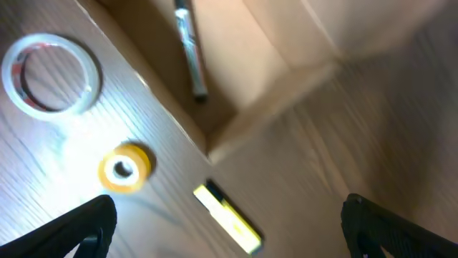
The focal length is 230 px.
1. In the gripper's frame, where vertically is the box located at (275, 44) compared with the gripper's line of pointing? Measure in cm.
4.8 cm up
2. Could you tell me the side and height adjustment to line the gripper up with the tape roll located at (39, 40)? Measure in cm.
20.3 cm left, 5.4 cm up
3. In the photo, does the box appear to the left of the hand? Yes or no?
no
4. how far forward along the gripper's axis is the box relative to the finger tips
Measure in cm.
21.1 cm
